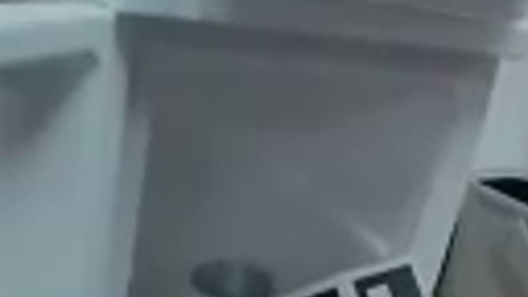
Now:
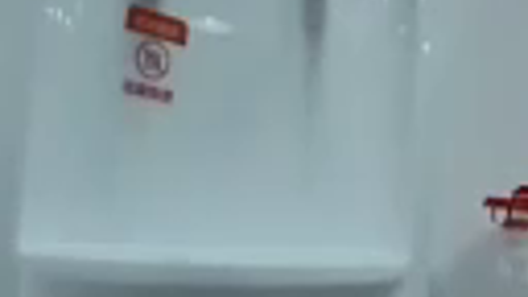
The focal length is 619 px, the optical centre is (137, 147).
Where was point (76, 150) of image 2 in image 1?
out of view
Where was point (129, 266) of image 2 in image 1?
out of view
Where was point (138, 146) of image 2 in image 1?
out of view
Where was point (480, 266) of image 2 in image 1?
out of view
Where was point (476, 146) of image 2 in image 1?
out of view
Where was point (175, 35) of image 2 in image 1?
out of view
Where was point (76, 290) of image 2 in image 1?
out of view
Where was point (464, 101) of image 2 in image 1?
out of view
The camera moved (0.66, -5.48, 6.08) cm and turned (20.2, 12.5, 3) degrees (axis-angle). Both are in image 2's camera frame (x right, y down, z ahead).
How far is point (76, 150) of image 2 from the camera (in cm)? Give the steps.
Same point in image 1: out of view, so can't triangulate
Depth by eye: about 28.0 cm
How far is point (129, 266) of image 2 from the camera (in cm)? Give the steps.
Same point in image 1: out of view, so can't triangulate
Depth by eye: about 24.2 cm
